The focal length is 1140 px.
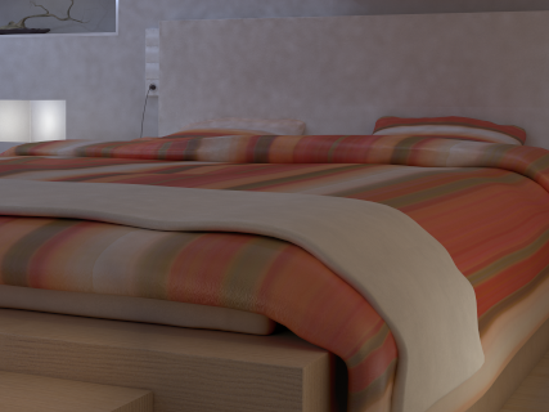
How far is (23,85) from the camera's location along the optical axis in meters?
5.12

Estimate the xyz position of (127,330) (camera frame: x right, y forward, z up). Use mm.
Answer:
(-208, 1619, -175)

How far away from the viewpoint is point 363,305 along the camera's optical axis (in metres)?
1.56

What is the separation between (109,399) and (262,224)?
0.35m

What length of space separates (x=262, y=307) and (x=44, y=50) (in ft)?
12.4

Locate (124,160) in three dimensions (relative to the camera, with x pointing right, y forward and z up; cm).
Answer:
(-47, 354, 14)

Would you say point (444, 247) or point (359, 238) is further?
point (444, 247)

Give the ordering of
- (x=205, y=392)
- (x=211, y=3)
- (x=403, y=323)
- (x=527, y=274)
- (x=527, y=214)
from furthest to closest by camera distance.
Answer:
(x=211, y=3) → (x=527, y=214) → (x=527, y=274) → (x=403, y=323) → (x=205, y=392)

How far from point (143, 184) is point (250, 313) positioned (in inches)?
35.7

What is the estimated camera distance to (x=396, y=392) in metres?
1.59

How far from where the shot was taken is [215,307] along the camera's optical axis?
1607 mm

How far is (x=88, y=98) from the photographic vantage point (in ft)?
16.4

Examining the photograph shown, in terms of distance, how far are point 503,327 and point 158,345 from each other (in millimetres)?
951

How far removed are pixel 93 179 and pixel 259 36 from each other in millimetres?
2115

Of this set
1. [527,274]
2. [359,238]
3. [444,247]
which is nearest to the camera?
[359,238]

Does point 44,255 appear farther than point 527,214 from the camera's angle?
No

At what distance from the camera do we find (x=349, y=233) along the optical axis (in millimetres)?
1736

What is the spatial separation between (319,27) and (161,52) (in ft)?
2.32

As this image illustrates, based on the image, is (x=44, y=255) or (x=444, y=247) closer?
(x=44, y=255)

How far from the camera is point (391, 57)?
14.3 ft

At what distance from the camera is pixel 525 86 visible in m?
4.18

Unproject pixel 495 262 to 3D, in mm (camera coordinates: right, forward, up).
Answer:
(429, 2258, -107)

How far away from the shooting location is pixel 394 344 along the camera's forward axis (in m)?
1.58
